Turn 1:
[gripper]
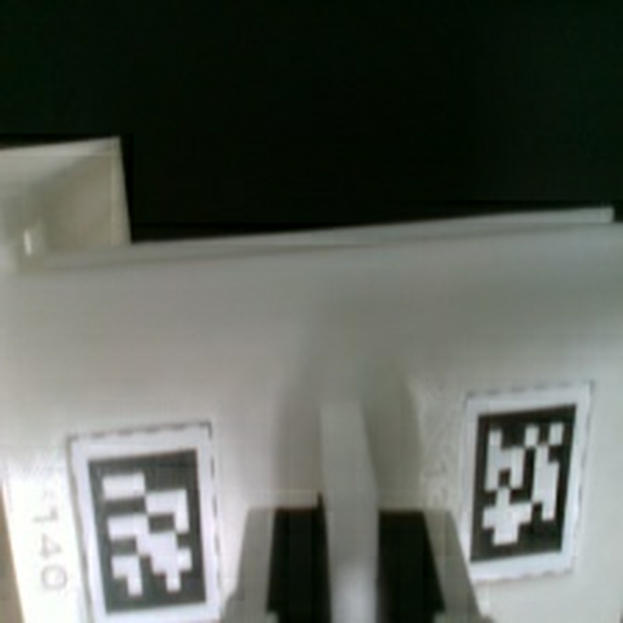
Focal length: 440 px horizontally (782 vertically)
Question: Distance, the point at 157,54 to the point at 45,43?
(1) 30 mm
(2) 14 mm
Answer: 1

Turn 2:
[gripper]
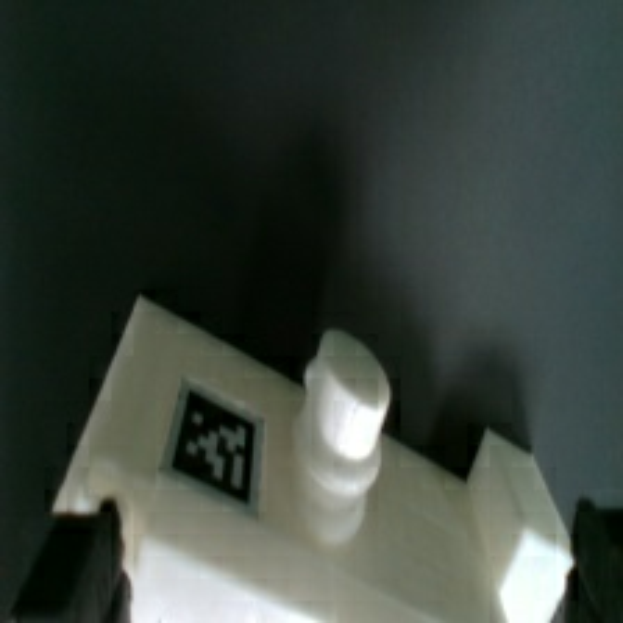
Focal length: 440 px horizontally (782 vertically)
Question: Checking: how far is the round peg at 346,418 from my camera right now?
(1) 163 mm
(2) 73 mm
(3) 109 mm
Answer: 3

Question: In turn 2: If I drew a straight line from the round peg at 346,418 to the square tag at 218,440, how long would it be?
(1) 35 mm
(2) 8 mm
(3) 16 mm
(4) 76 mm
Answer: 1

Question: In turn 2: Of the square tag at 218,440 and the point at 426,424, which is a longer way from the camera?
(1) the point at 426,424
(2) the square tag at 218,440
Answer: 1

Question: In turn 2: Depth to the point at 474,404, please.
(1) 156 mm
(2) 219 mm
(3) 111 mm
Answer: 1

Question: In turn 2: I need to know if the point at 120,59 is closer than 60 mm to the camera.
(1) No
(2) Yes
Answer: 1

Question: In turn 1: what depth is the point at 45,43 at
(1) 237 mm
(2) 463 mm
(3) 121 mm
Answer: 3

